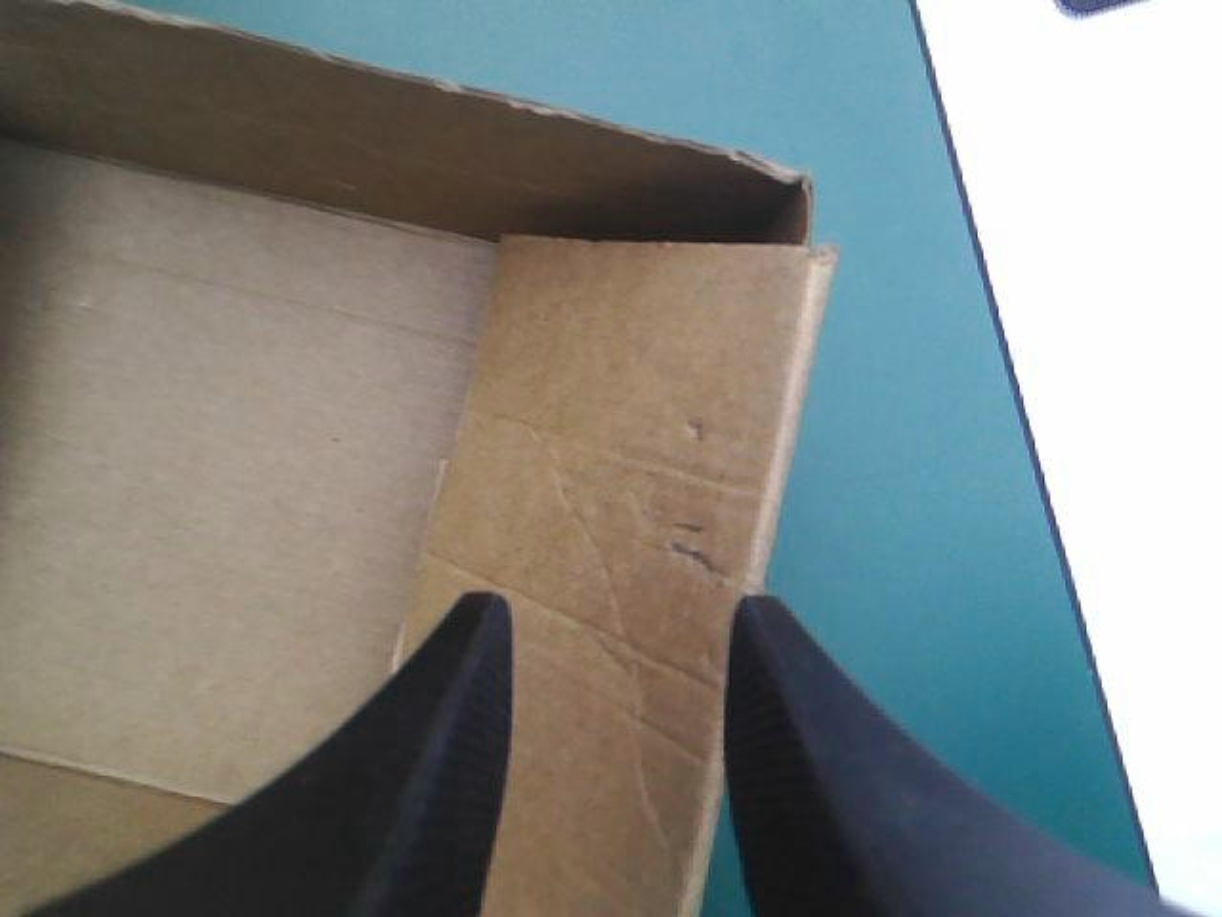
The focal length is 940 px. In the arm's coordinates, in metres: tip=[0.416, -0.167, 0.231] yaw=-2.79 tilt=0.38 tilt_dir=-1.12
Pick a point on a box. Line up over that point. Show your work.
Box: pixel (367, 344)
Where the gripper would land: (631, 528)
Error right in the picture: about -0.081 m
Error up in the picture: about 0.054 m
Picture right, in the arm's axes = (cos(yaw), sin(yaw)) = (cos(-2.79), sin(-2.79)) = (-0.939, -0.344)
Picture up, in the arm's axes = (-sin(yaw), cos(yaw)) = (0.344, -0.939)
Move = error right * picture right + error up * picture up = -0.081 * (-0.939, -0.344) + 0.054 * (0.344, -0.939) = (0.095, -0.023) m
Goal = tip + move = (0.416, -0.167) + (0.095, -0.023) = (0.511, -0.190) m
Length of the move = sqrt(0.095^2 + (-0.023)^2) = 0.098 m
Lined up to begin with (within 0.02 m)? 0.098 >= 0.02, so no
